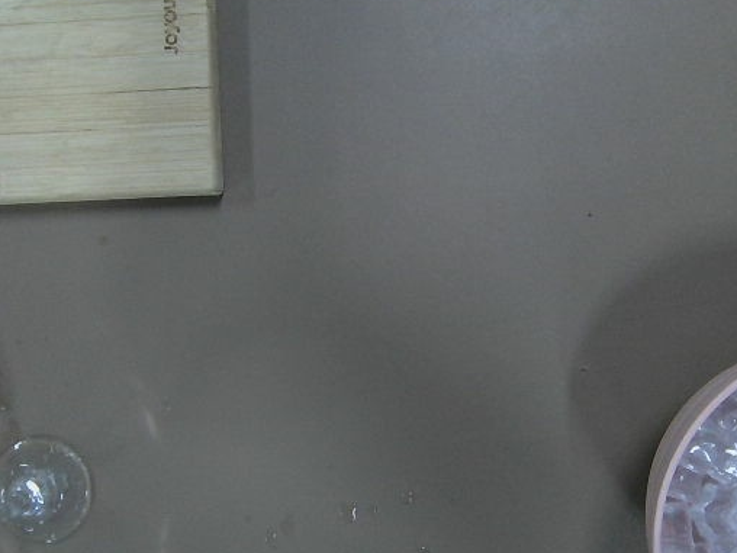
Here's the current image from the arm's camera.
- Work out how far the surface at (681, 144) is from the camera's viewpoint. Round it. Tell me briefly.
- Roughly 16 inches.
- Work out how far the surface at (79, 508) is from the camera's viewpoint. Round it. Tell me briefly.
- Roughly 18 inches.
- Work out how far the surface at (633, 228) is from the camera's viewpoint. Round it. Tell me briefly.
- Roughly 16 inches.
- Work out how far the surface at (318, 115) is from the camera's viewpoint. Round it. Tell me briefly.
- Roughly 17 inches.
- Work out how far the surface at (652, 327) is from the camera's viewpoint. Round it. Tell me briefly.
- Roughly 16 inches.
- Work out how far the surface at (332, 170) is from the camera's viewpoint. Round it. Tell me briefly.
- Roughly 17 inches.
